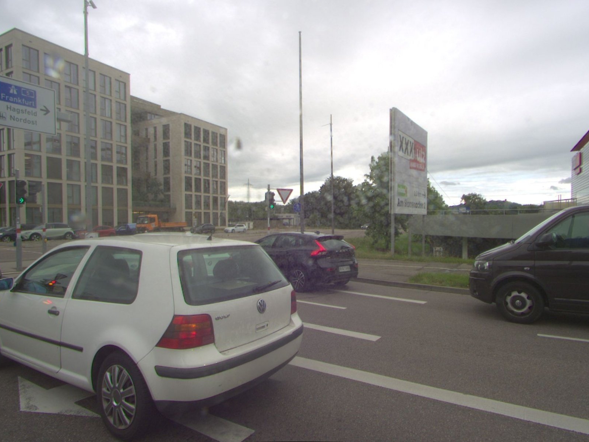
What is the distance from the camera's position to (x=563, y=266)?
5.57 meters

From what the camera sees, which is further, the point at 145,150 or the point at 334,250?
the point at 145,150

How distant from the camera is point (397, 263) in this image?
1356 centimetres

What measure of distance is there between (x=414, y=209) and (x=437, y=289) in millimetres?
8758

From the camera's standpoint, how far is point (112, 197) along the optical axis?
2393 inches

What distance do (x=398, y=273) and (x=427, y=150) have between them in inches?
398

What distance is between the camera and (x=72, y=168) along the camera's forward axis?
58.0 meters

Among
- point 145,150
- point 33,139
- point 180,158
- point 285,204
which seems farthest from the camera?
point 145,150

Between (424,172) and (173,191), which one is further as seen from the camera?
(173,191)

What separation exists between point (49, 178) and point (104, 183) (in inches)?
328

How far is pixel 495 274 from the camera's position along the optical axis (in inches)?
241

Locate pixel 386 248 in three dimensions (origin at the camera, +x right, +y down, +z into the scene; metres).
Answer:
(8.07, 2.34, 31.64)

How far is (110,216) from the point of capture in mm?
60523

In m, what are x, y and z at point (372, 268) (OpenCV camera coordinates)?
(2.66, 1.56, 12.20)

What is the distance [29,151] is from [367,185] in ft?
153

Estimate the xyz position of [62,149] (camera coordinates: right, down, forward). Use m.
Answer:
(-34.27, -10.12, 54.03)

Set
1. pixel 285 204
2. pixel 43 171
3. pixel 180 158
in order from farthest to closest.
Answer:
pixel 180 158, pixel 43 171, pixel 285 204

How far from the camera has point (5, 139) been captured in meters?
52.4

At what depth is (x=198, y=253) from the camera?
284 cm

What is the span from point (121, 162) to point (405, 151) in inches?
2295

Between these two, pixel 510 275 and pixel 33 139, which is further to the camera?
pixel 33 139

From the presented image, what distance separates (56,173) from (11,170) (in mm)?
5086

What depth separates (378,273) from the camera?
11222 millimetres
